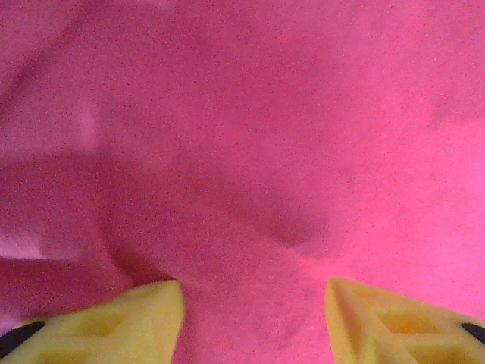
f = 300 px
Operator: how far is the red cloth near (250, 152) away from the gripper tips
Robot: 0.044 m
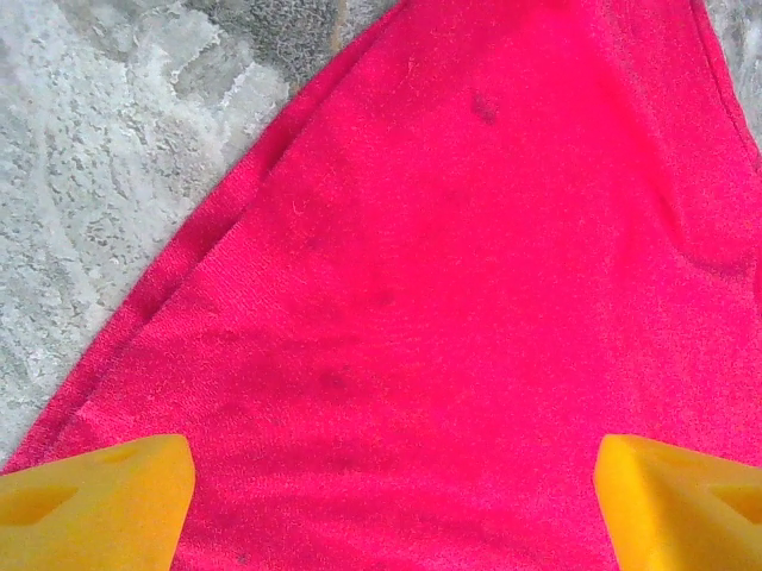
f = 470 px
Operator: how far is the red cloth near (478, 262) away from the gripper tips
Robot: 0.107 m
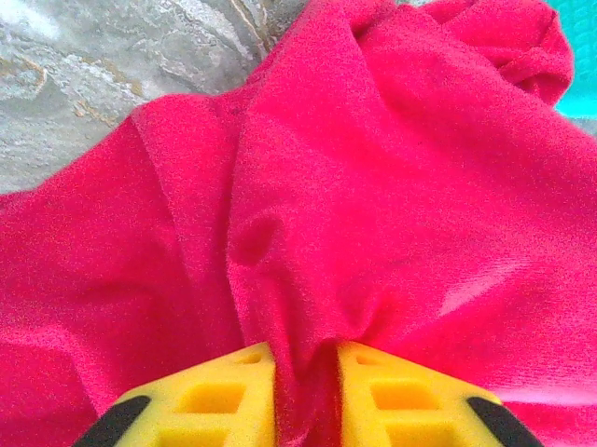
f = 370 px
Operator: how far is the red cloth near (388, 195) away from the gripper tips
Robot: 0.058 m
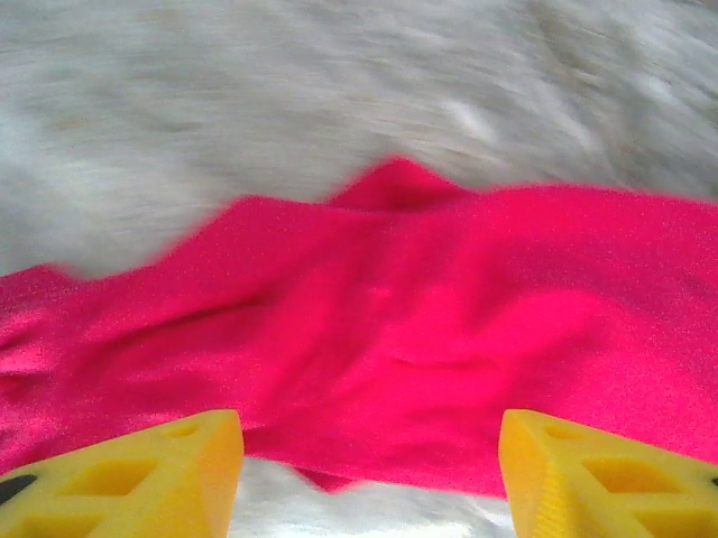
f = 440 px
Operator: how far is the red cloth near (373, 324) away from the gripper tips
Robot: 0.097 m
